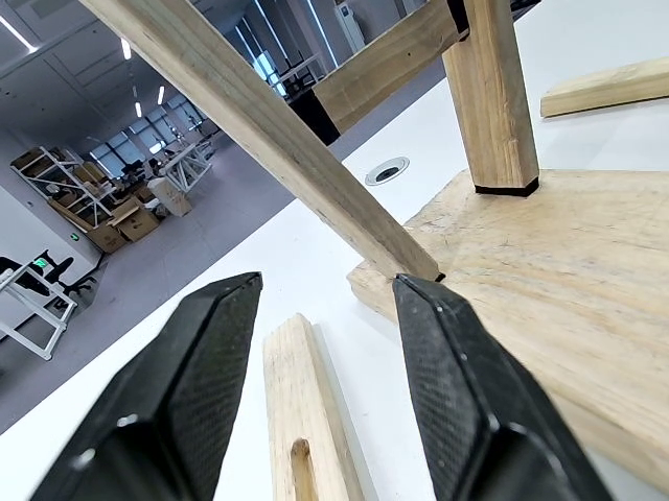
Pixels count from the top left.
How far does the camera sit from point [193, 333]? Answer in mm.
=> 63 millimeters
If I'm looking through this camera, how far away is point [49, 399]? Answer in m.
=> 0.387 meters
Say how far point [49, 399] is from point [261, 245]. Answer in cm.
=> 32.0 centimeters
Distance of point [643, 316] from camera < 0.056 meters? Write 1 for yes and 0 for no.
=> 0
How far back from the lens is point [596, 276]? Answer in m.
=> 0.136 meters
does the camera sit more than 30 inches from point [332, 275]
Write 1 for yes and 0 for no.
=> 0
